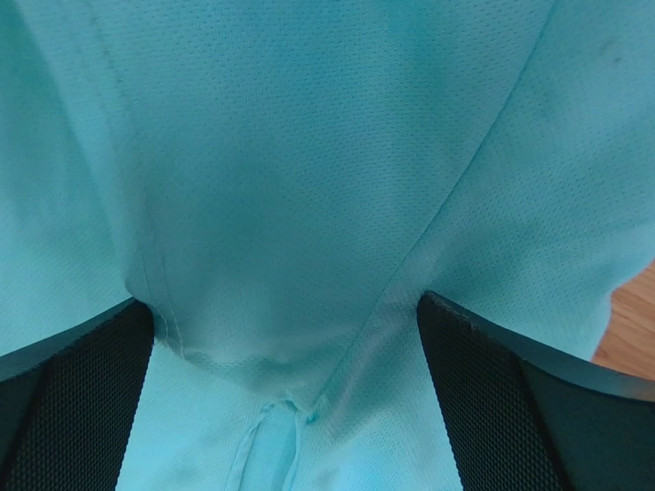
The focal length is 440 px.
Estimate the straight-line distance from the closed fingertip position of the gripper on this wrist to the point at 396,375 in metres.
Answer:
0.05

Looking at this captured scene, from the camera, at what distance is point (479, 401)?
0.10 m

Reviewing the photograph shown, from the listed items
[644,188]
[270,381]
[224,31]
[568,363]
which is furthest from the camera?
[270,381]

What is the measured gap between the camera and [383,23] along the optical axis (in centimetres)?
11.9

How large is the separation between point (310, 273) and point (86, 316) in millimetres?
79

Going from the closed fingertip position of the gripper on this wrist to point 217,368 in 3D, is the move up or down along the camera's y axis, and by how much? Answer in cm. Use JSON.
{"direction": "down", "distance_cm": 2.7}

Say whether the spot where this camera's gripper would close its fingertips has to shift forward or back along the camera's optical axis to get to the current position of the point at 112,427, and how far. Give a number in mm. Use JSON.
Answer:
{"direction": "back", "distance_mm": 42}

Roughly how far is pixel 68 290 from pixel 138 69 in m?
0.08

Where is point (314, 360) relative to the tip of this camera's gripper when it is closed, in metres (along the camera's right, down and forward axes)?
(0.009, 0.024, 0.006)

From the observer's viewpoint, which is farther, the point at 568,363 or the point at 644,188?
the point at 644,188

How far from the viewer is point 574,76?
126 mm

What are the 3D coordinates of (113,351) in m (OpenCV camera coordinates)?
(-0.055, 0.027, 0.108)

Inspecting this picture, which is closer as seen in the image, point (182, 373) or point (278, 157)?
point (278, 157)

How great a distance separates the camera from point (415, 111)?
5.07 inches

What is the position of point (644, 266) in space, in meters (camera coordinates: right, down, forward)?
(0.102, 0.007, 0.150)

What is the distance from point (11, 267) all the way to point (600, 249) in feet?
0.62

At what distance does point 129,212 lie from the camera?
132 millimetres

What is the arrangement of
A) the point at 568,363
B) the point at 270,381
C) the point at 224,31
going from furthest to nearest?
the point at 270,381 → the point at 224,31 → the point at 568,363

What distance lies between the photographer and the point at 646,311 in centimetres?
16.5

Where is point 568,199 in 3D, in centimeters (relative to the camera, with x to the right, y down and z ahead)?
(7.1, -1.4, 13.6)

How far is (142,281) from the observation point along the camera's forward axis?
0.14 m

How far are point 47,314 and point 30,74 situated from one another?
77 millimetres

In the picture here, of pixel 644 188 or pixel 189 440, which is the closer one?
pixel 644 188

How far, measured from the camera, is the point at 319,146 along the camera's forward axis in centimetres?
13.0

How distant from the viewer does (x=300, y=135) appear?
0.422ft

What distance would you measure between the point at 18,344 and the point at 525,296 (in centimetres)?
17.3
